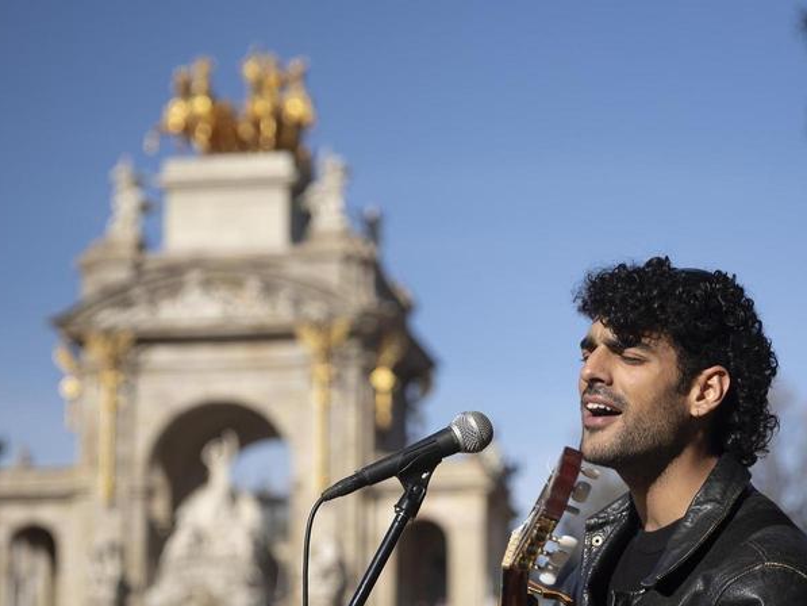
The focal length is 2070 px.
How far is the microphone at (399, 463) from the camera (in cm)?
431.2
